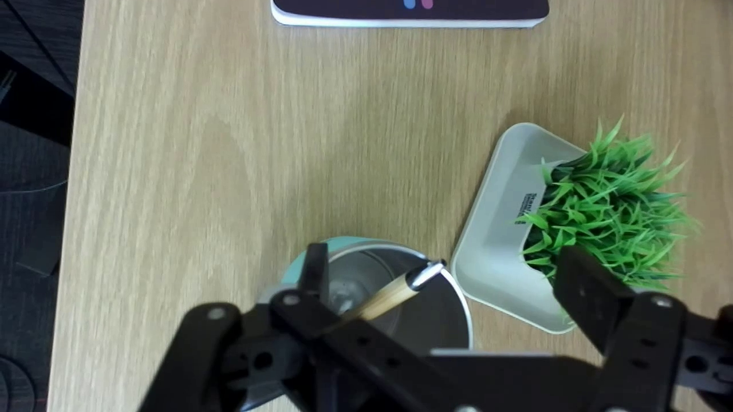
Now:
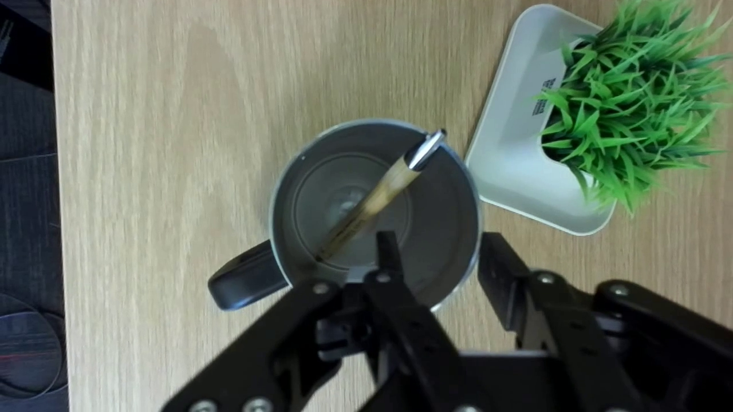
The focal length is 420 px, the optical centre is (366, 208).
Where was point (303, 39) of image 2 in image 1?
[310, 138]
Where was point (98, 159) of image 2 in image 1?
[103, 239]
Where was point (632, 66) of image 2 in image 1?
[603, 199]
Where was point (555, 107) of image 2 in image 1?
[536, 226]
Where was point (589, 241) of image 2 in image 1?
[562, 339]
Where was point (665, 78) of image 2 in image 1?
[631, 209]
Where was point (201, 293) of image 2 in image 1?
hidden
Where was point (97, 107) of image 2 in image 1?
[109, 189]
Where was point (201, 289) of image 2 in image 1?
hidden
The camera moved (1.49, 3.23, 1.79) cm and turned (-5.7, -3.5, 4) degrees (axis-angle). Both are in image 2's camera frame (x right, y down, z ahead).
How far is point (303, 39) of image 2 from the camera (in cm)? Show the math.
In image 1: (310, 138)
Lens distortion: small
Without the rotation = (310, 138) rotated by (5.7, 3.5, -4) degrees = (329, 98)
Disparity in y = 98 - 39 = 59 px
Pixels from centre = 98 - 208 = -110 px
Depth = (focal length · move down - pixels from centre · move ahead) / disparity = (420 · 3.23 - (-110) · 1.79) / 59 = (1356.6 - (-196.9)) / 59 = 1553.5 / 59 = 26.3 cm
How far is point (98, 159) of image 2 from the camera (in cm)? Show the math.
In image 1: (103, 239)
Lens distortion: small
Without the rotation = (103, 239) rotated by (5.7, 3.5, -4) degrees = (140, 214)
Disparity in y = 214 - 159 = 55 px
Pixels from centre = 214 - 208 = 6 px
Depth = (focal length · move down - pixels from centre · move ahead) / disparity = (420 · 3.23 - 6 · 1.79) / 55 = (1356.6 - 10.74) / 55 = 1345.86 / 55 = 24.5 cm
